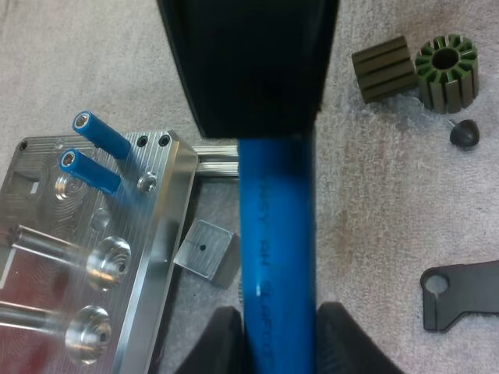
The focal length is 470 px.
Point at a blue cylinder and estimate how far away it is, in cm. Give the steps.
Position in the image: (87, 125)
Endpoints: (75, 117), (128, 152)
Size in the image = √((128 - 75)² + (152 - 117)²) = 64 px
Physical size ≈ 4.8 cm
Depth = focal length × physical size / size in the image = 470 × 4.8 / 64 = 35.2 cm
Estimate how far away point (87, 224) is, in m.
0.379
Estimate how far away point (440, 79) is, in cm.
32.3
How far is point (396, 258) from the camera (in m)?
0.328
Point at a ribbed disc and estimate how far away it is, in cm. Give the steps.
Position in the image: (446, 60)
Endpoints: (446, 37), (448, 111)
Size in the image = √((448 - 446)² + (111 - 37)²) = 74 px
Physical size ≈ 5.2 cm
Depth = focal length × physical size / size in the image = 470 × 5.2 / 74 = 33.0 cm
